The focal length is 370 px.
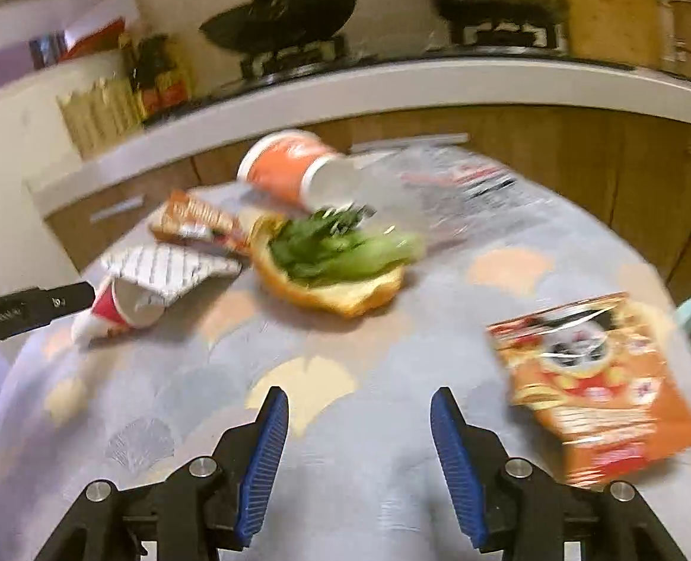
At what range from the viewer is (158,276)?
21.1 cm

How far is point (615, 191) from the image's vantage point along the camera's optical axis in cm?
40.4

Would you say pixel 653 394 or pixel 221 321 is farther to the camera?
pixel 221 321

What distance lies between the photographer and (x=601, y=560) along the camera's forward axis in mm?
45

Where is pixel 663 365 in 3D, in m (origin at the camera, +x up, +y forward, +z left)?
(-0.035, 0.117, -0.146)

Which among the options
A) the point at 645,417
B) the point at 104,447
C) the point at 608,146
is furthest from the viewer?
the point at 608,146

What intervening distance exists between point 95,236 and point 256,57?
47.2cm

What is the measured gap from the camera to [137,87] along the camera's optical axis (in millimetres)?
698

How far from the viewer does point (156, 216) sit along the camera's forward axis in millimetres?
403

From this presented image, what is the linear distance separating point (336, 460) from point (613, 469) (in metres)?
0.115

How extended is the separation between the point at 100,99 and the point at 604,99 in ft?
2.954

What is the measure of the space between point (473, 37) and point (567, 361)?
66.9 centimetres

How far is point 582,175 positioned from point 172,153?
0.563 meters

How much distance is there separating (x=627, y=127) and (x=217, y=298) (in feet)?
1.703

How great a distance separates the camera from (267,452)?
96 millimetres

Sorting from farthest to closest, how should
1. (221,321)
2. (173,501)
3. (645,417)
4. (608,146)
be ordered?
(608,146)
(221,321)
(645,417)
(173,501)

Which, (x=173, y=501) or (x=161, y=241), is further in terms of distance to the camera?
(x=161, y=241)

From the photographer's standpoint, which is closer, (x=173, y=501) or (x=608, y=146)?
(x=173, y=501)

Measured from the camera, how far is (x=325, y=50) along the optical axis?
622mm

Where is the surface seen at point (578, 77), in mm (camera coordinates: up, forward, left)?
(249, 320, -269)

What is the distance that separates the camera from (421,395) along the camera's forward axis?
0.533ft

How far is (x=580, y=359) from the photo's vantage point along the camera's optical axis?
145 millimetres

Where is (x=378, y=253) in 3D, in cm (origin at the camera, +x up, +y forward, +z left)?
(1.6, 21.5, -1.9)
